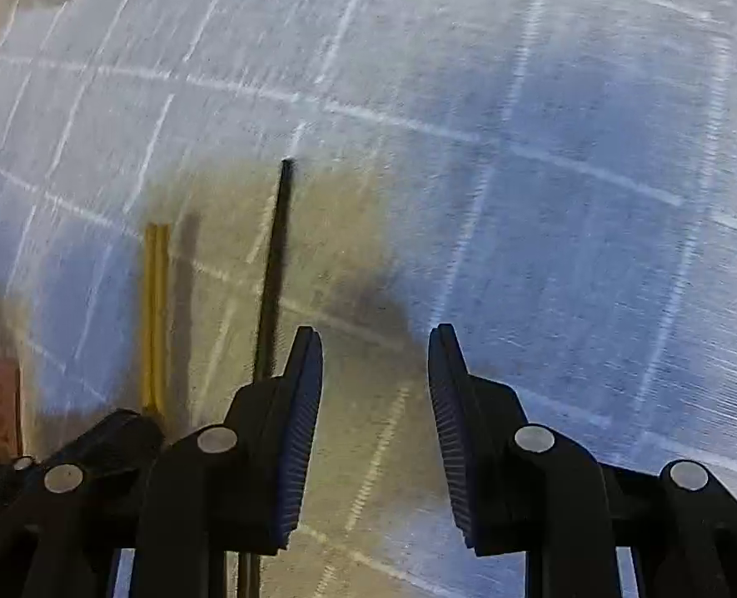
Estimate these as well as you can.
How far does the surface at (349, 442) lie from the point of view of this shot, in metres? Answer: Roughly 0.166 metres
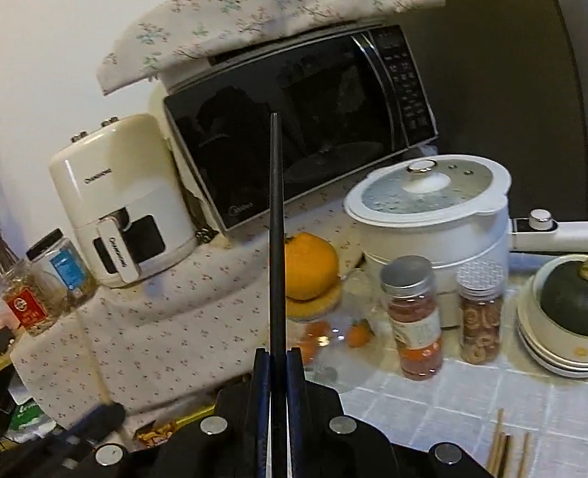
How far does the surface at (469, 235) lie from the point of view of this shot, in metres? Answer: Roughly 0.343 metres
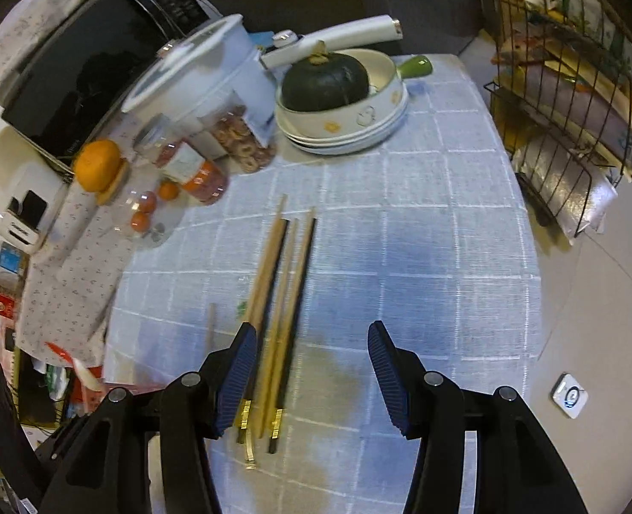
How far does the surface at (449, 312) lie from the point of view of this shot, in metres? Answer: Roughly 0.204 metres
